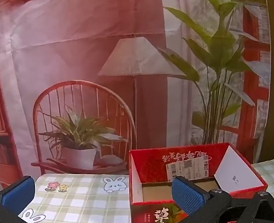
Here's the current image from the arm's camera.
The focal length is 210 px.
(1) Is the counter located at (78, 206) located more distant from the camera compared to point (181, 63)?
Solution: Nope.
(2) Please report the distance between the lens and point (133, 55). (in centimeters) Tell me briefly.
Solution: The estimated depth of point (133, 55) from the camera is 65.8 centimeters.
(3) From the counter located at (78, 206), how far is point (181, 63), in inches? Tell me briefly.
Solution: The actual distance between the counter located at (78, 206) and point (181, 63) is close to 21.2 inches.
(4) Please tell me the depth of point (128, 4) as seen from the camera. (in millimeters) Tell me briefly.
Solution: Point (128, 4) has a depth from the camera of 613 millimeters.
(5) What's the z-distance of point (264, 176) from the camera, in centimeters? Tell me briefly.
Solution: Point (264, 176) appears at a camera distance of 60.7 centimeters.
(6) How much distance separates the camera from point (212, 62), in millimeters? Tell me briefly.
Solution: The estimated depth of point (212, 62) from the camera is 663 millimeters.
